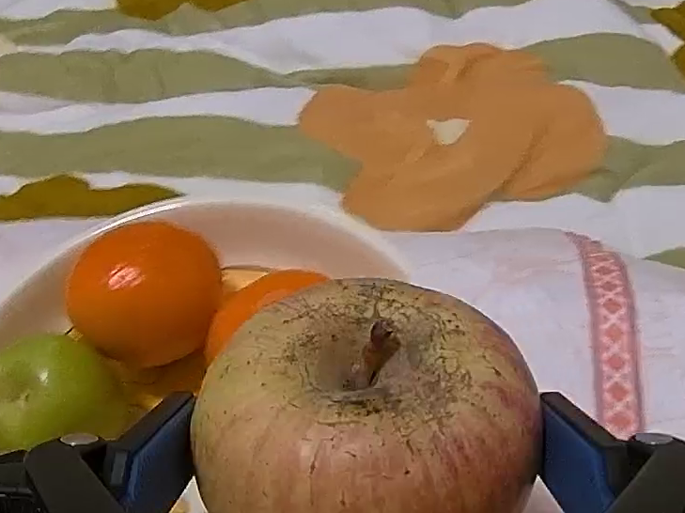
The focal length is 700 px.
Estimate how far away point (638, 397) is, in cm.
23.9
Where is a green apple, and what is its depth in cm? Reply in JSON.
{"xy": [50, 386], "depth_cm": 20.9}
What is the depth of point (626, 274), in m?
0.280
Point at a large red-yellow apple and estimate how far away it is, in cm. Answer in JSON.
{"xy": [368, 420], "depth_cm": 10.9}
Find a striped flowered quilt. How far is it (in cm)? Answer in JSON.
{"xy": [540, 42], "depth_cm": 67.5}
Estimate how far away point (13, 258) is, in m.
0.329
